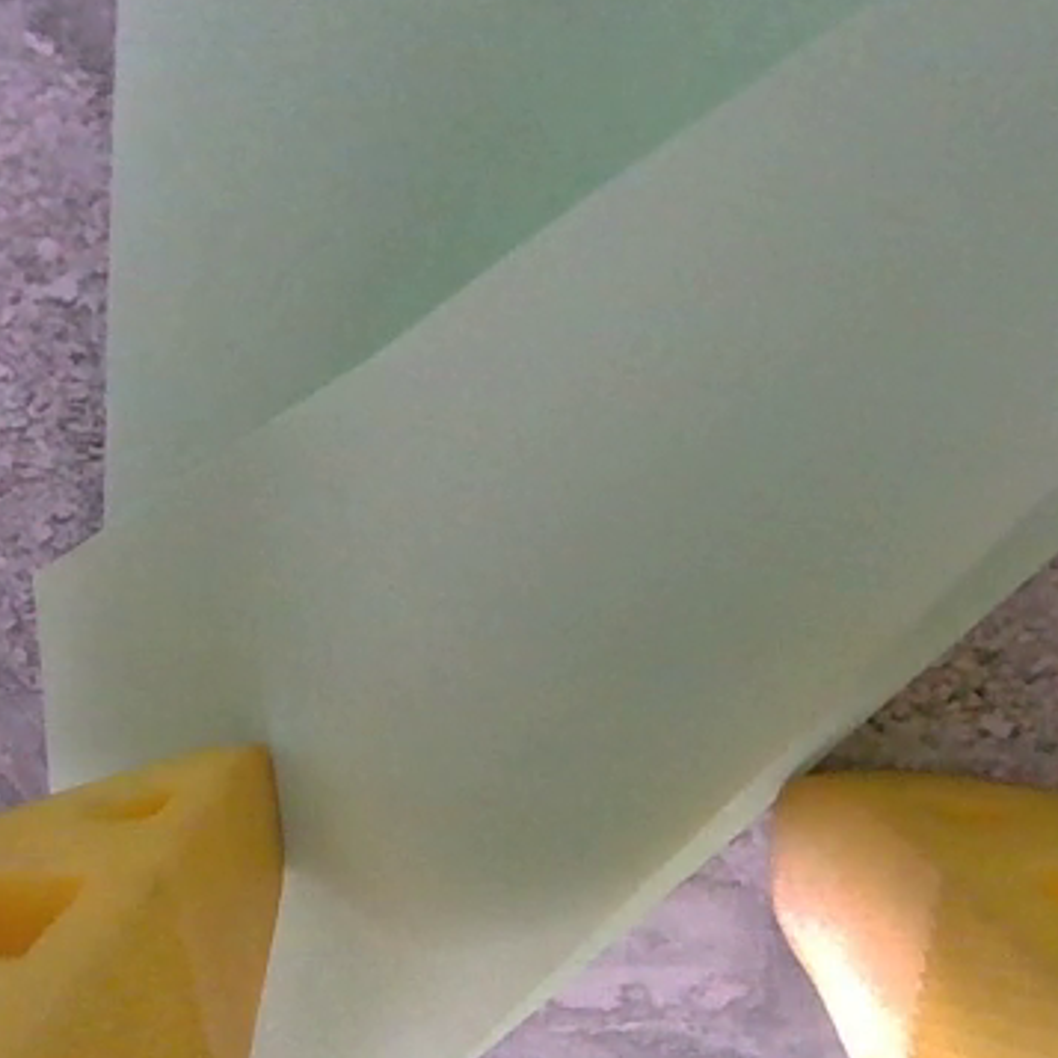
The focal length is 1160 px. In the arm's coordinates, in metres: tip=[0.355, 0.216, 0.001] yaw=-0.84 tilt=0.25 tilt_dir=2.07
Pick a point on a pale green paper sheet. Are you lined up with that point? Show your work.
Pale green paper sheet: at (567, 570)
Where the gripper would land: (568, 795)
Error right in the image ≈ 0.001 m
Error up in the image ≈ 0.023 m
Image right, in the arm's axes = (cos(yaw), sin(yaw)) = (cos(-0.84), sin(-0.84)) = (0.667, -0.745)
Image up, in the arm's axes = (-sin(yaw), cos(yaw)) = (0.745, 0.667)
Move = error right · image right + error up · image up = 0.001 · (0.667, -0.745) + 0.023 · (0.745, 0.667) = (0.018, 0.015) m
Target = tip + move = (0.355, 0.216) + (0.018, 0.015) = (0.373, 0.231) m
Length of the move = √(0.018² + 0.015²) = 0.023 m
Lined up (within 0.02 m)? 0.023 ≥ 0.02, so no
